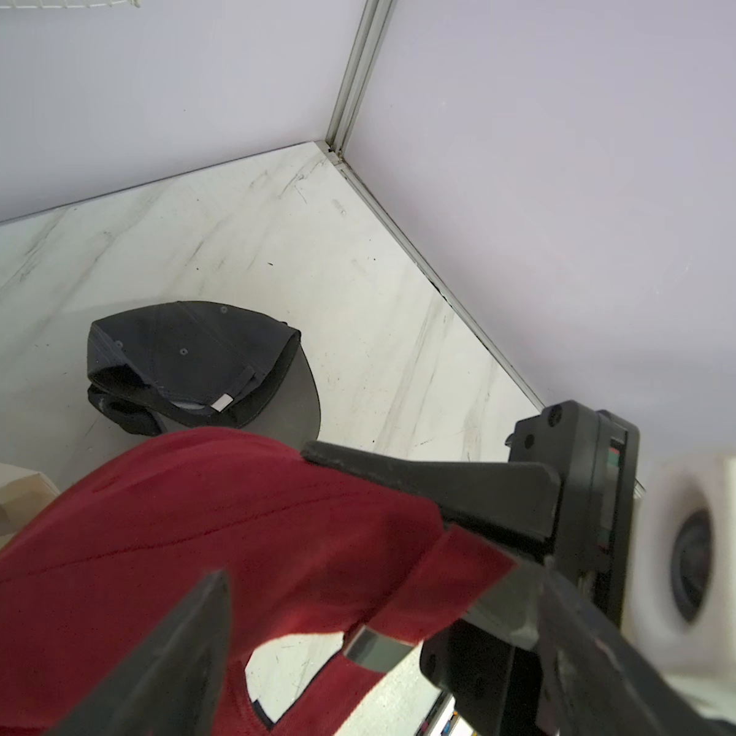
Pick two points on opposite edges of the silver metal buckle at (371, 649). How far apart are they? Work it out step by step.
Real span ≈ 1.7 cm
Endpoints: (347, 640), (400, 661)
Apparent span = √((400 − 347)² + (661 − 640)²) = 57 px
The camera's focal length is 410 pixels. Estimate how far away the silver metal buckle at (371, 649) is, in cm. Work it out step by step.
Distance = focal length × real span ÷ apparent span = 410 × 1.7 ÷ 57 = 12.2 cm
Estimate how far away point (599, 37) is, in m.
0.491
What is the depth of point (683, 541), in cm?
7.3
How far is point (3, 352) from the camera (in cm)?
42.9
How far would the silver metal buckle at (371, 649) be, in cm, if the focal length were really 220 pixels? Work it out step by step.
Distance = focal length × real span ÷ apparent span = 220 × 1.7 ÷ 57 = 6.6 cm
